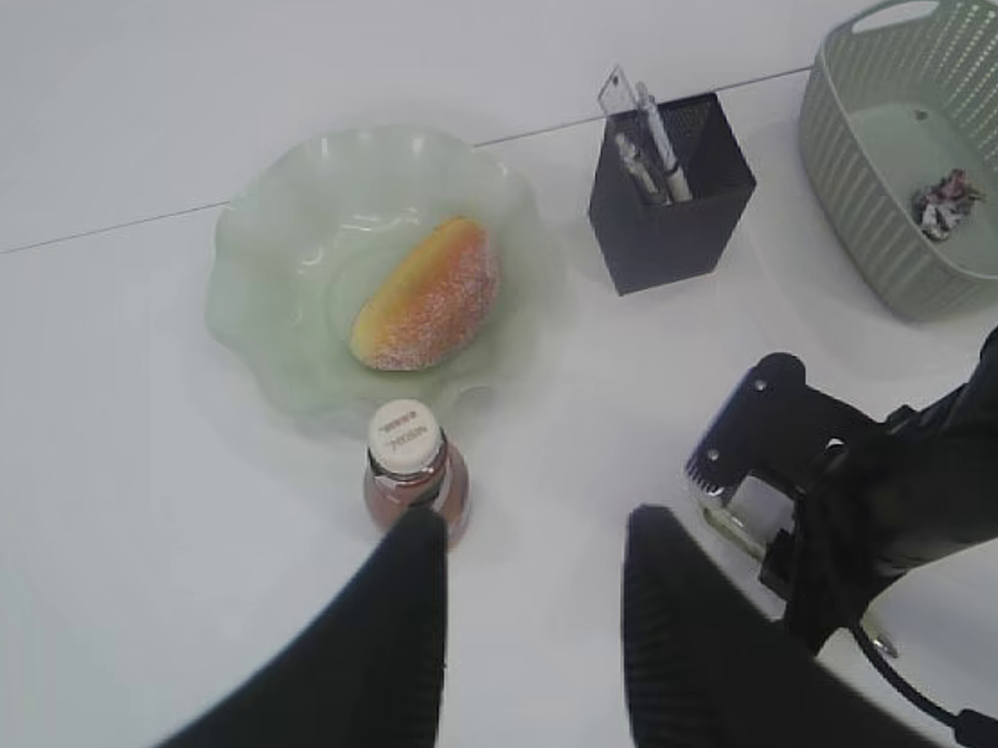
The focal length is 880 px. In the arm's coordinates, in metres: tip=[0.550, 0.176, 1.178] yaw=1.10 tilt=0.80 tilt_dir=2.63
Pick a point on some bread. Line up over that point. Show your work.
Bread: at (432, 304)
Going straight down, the gripper lands at: (491, 702)
Error right in the image ≈ -0.042 m
Error up in the image ≈ 0.220 m
Image right, in the arm's axes = (cos(yaw), sin(yaw)) = (cos(1.10), sin(1.10)) = (0.454, 0.891)
Image up, in the arm's axes = (-sin(yaw), cos(yaw)) = (-0.891, 0.454)
Move = error right × image right + error up × image up = -0.042 × (0.454, 0.891) + 0.220 × (-0.891, 0.454) = (-0.215, 0.062) m
Target = tip + move = (0.550, 0.176) + (-0.215, 0.062) = (0.335, 0.238) m
Length of the move = √((-0.215)² + 0.062²) = 0.224 m
Lined up already (within 0.02 m)? 0.224 ≥ 0.02, so no
